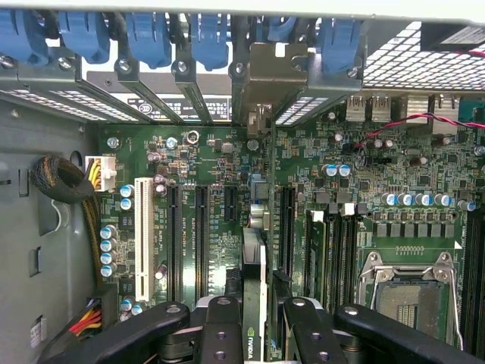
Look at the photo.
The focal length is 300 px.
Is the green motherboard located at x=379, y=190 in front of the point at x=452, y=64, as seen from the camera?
No
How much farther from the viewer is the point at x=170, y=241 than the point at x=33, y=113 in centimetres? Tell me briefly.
6.4 centimetres, approximately.
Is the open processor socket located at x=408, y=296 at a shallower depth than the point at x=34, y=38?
No
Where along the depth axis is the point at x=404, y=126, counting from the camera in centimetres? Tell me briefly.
Roughly 20.9 centimetres.
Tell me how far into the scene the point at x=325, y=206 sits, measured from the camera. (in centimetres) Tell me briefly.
Approximately 22.1 centimetres.
